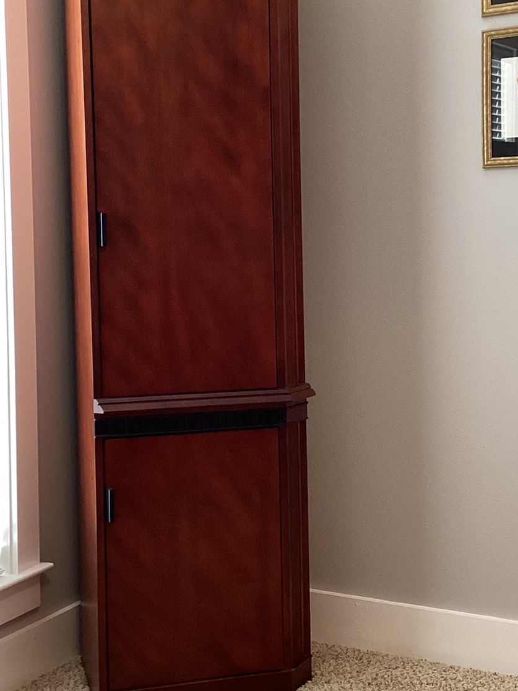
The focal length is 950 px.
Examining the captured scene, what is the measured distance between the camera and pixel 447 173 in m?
2.48

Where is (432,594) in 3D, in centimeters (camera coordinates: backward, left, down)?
(-261, -47, 67)

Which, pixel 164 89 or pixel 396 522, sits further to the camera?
pixel 396 522

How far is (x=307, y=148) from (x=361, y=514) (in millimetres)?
1033

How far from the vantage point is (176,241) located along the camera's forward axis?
2.24m

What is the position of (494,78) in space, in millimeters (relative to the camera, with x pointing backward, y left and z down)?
(-2385, -601, -680)

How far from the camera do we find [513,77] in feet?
7.75

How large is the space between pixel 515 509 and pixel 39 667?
51.1 inches

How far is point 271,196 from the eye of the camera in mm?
2298

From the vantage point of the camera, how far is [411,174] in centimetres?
253

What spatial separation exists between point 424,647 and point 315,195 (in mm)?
1263

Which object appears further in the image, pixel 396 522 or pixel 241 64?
pixel 396 522

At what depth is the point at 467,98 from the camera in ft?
7.99

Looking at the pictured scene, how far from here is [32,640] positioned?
8.13 ft

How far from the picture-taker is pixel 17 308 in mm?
2351

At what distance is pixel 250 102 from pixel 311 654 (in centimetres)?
146

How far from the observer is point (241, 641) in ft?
7.71

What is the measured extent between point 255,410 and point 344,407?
43cm

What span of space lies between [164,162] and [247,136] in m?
0.21

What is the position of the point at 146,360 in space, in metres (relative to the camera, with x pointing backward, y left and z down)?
(-2.25, 0.27, 0.03)
